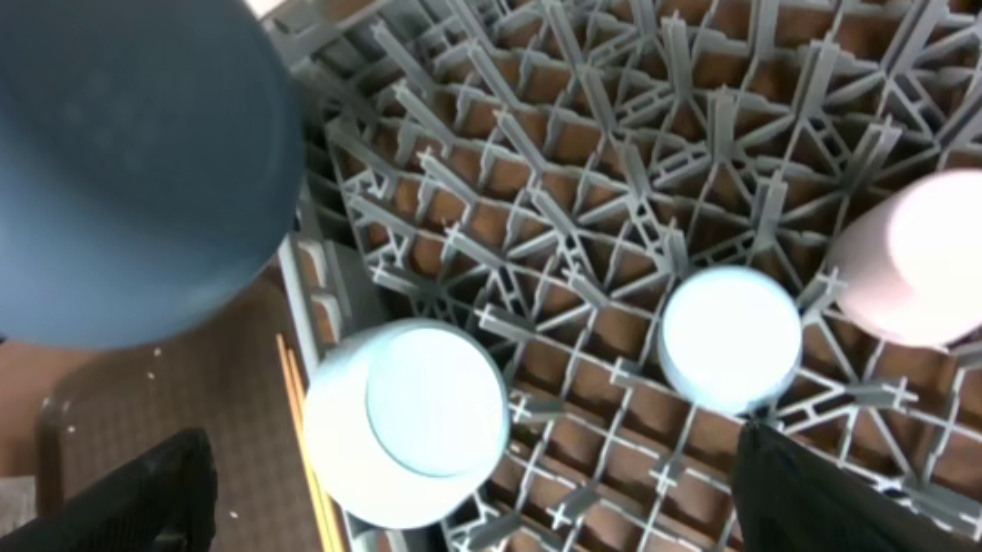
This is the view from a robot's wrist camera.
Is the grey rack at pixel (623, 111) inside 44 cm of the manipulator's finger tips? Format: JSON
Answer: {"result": true}
